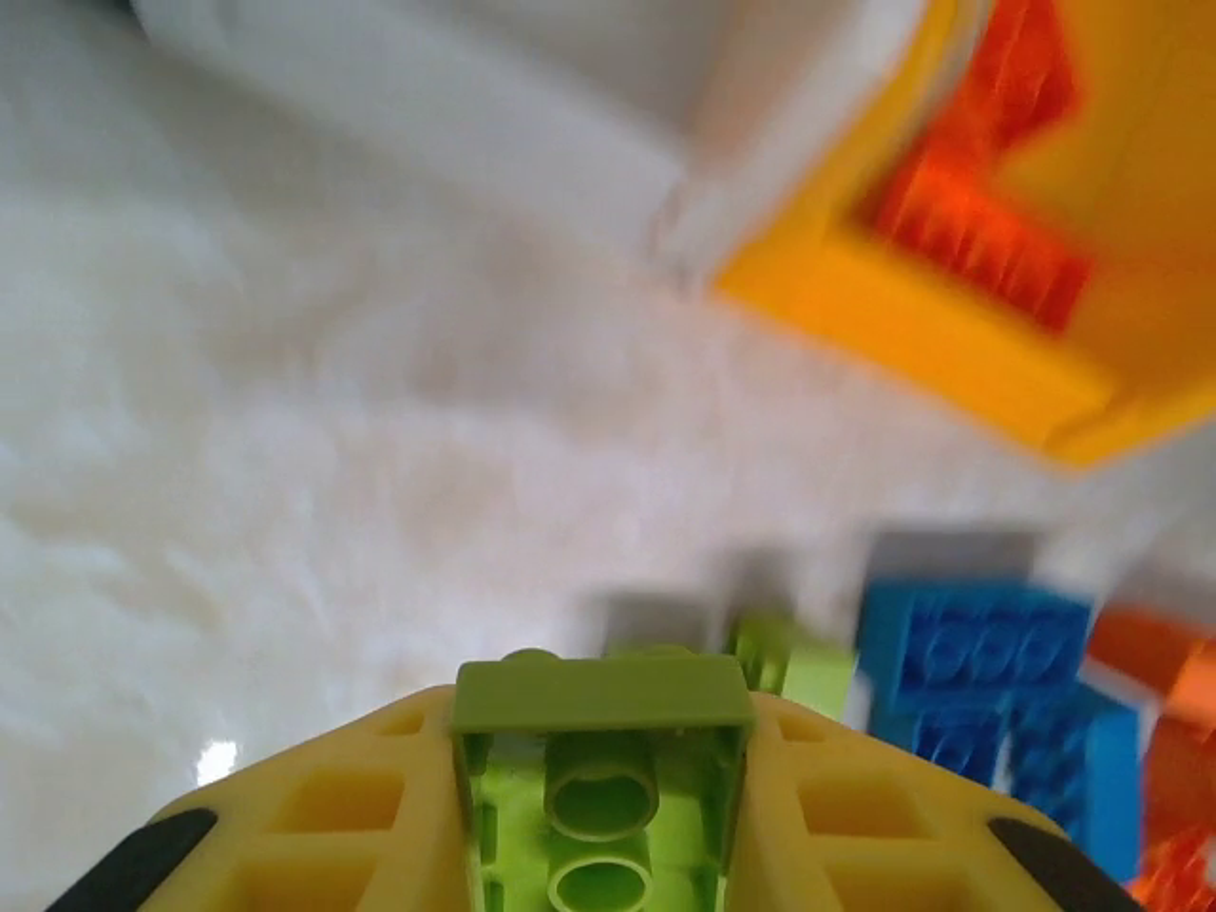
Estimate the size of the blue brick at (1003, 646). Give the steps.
Real size ≈ 6.8 cm
Edges: (859, 646), (1083, 646)
Apparent size = 1083 − 859 = 224 px
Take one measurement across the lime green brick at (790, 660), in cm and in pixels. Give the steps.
Real size ≈ 3.4 cm
Edges: (729, 638), (849, 682)
Apparent size = √((849 − 729)² + (682 − 638)²) = 128 px
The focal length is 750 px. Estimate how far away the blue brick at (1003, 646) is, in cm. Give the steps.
Distance = focal length × real size ÷ apparent size = 750 × 6.8 ÷ 224 = 22.8 cm
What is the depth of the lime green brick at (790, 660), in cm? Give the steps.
Distance = focal length × real size ÷ apparent size = 750 × 3.4 ÷ 128 = 19.9 cm
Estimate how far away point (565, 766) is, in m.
0.079
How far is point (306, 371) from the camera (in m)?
0.182
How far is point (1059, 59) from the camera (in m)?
0.182
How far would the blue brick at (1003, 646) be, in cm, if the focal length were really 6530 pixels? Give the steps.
Distance = focal length × real size ÷ apparent size = 6530 × 6.8 ÷ 224 = 198.2 cm
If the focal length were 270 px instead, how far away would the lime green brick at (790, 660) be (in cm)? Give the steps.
Distance = focal length × real size ÷ apparent size = 270 × 3.4 ÷ 128 = 7.2 cm
